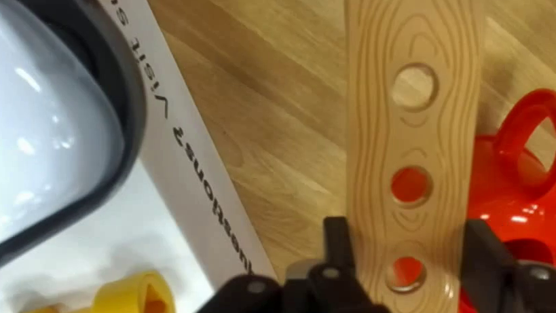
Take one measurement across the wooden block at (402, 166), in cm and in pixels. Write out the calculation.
Physical span ≈ 3.7 cm
Opposite edges: (347, 166), (470, 166)
Apparent span = 470 - 347 = 123 px
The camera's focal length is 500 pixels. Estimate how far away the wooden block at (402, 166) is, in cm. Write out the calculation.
Distance = focal length · physical span / apparent span = 500 · 3.7 / 123 = 15.0 cm
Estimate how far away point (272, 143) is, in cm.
29.7
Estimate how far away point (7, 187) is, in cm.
13.1
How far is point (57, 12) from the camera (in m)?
0.14
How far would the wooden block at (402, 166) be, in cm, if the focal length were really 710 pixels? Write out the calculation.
Distance = focal length · physical span / apparent span = 710 · 3.7 / 123 = 21.4 cm
